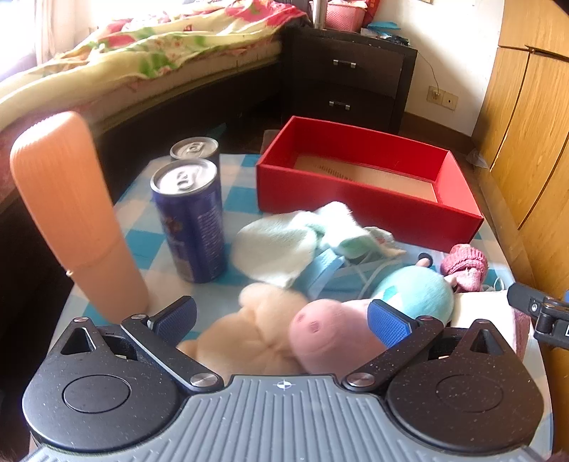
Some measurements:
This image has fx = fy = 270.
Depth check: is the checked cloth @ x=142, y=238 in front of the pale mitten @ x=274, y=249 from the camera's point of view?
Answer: no
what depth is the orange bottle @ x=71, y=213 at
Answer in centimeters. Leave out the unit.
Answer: 12.2
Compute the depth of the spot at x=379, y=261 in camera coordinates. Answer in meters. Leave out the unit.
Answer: 0.219
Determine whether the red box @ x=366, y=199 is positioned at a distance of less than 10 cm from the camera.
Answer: no
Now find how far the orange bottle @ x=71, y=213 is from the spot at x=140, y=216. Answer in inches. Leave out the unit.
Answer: 8.1
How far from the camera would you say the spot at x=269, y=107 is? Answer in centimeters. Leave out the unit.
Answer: 114.9
